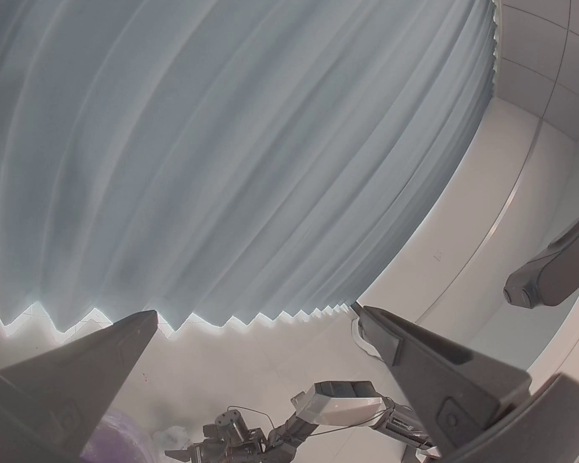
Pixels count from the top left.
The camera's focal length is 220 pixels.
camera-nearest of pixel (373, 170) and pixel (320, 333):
pixel (373, 170)
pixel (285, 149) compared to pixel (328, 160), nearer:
pixel (285, 149)
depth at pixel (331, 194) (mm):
785
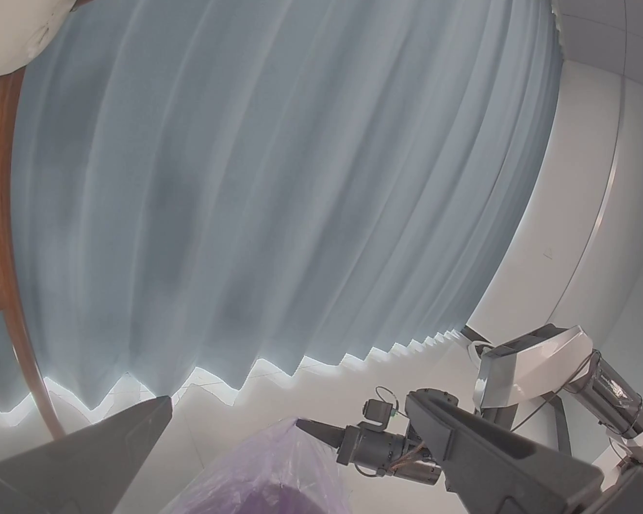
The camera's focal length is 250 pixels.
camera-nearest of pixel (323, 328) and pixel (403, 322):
pixel (323, 328)
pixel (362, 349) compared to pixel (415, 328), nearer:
pixel (362, 349)
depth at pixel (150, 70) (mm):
274
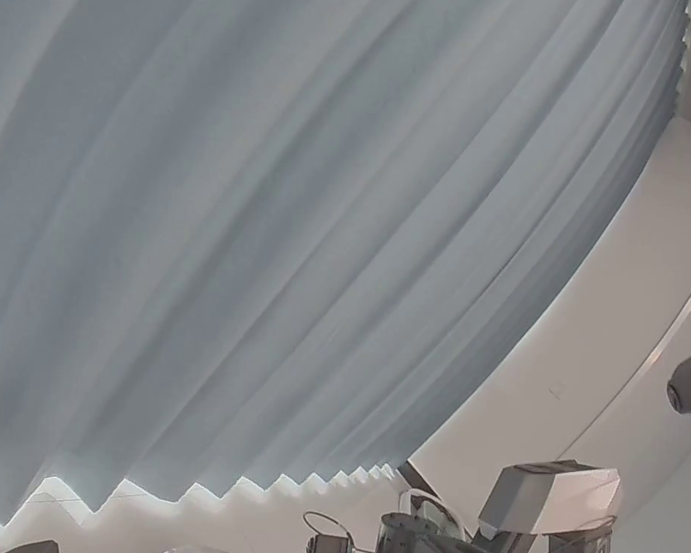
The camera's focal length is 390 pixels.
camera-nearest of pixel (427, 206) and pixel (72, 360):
pixel (72, 360)
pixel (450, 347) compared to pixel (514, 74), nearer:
pixel (514, 74)
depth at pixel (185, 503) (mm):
848
